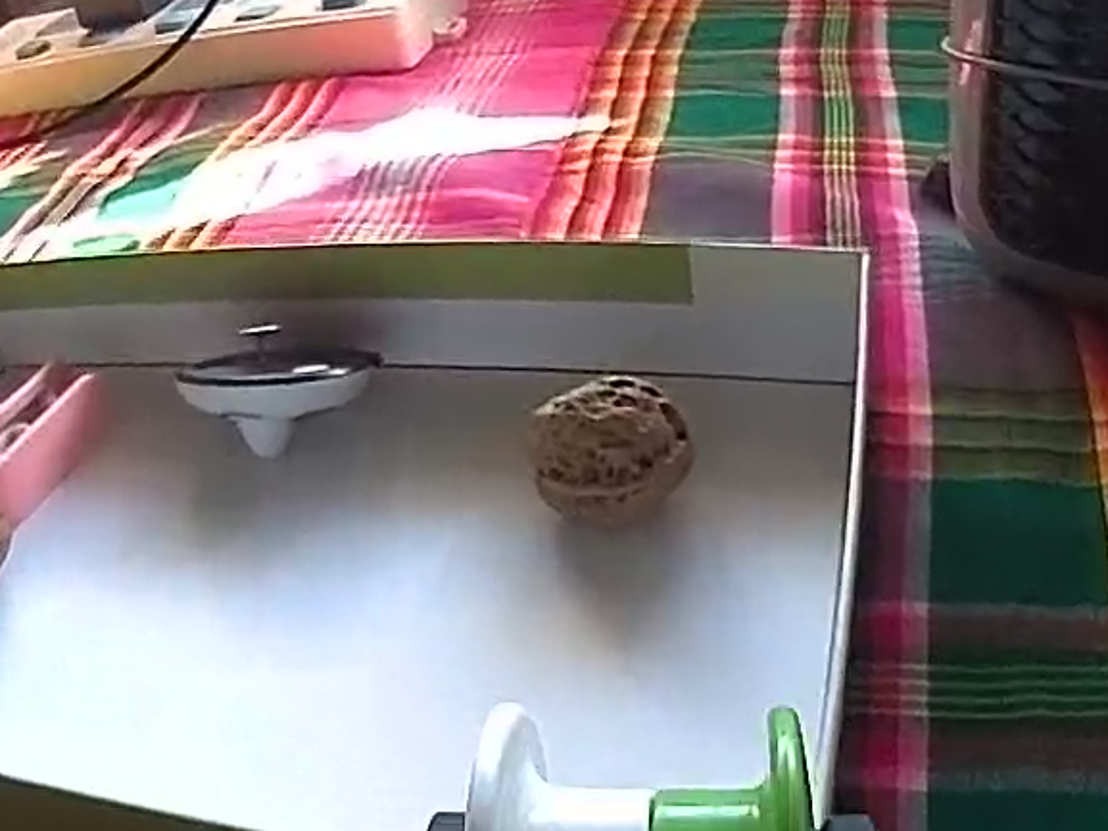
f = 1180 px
Sliding a ruler held flat across the picture from its bottom edge upward, which of the pink clip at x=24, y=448 or the power strip does the ruler reach first?
A: the power strip
B: the pink clip
B: the pink clip
To get the power strip out of the picture by the longest sideways route, do I slide it left or right?
A: left
B: right
B: right
Using a depth slice that isolates whichever of the power strip and the walnut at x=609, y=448 is nearer, would the slice contain the walnut?
A: yes
B: no
A: yes
Between saying the power strip is on the photo's right and saying it is on the photo's left, which is the mistake, the first or the second?
A: the second
B: the first
B: the first
Imagine walking toward the camera from a point far beyond both objects along its line of sight. Which would you reach second, the power strip or the pink clip?
A: the power strip
B: the pink clip
B: the pink clip
If the walnut slid into the pink clip, which way would the pink clip get knocked from the camera's view, left or right?
A: right
B: left
B: left
